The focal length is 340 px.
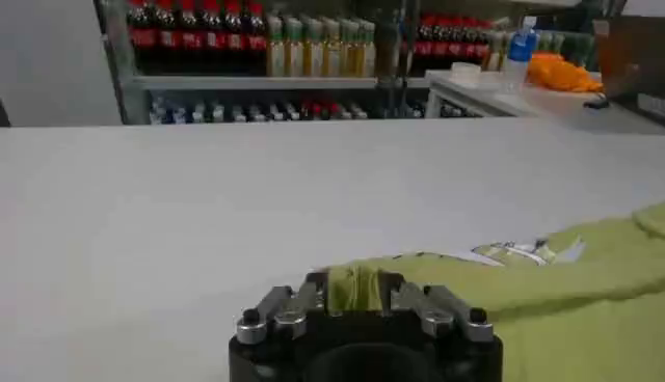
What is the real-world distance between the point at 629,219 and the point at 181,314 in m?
0.490

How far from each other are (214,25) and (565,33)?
157.5cm

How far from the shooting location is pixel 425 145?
57.7 centimetres

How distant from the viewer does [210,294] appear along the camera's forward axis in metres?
0.261

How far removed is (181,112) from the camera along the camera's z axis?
1300 millimetres

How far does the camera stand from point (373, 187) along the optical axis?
1.424 feet

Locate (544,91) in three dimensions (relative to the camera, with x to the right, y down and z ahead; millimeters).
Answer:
(681, -334, 1097)

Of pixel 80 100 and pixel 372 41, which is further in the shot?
pixel 80 100

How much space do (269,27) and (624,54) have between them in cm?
105.6

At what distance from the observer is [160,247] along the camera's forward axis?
304 mm

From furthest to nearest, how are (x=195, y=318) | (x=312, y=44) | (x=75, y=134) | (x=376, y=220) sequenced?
(x=312, y=44) > (x=75, y=134) > (x=376, y=220) > (x=195, y=318)

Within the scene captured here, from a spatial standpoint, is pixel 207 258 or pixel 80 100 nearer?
pixel 207 258

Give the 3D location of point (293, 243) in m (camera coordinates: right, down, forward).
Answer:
(-0.038, 0.045, 0.322)

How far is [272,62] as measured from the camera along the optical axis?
4.083ft

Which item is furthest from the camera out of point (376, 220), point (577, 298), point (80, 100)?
point (80, 100)

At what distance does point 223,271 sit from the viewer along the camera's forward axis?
0.932 feet

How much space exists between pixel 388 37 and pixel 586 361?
4.166ft

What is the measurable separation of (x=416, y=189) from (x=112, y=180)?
36.9cm

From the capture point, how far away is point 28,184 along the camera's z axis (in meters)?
0.382

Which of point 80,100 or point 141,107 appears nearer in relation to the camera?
point 141,107

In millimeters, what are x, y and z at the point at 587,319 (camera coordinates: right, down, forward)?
(200, 97, 267)

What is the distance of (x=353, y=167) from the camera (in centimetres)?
48.3

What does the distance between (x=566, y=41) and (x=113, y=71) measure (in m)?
1.888
